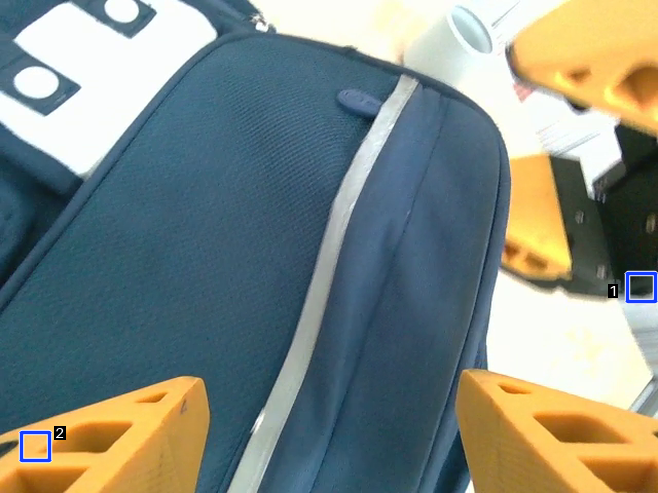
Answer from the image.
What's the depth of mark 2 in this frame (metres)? 0.064
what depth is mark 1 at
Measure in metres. 0.146
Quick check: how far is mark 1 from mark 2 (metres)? 0.183
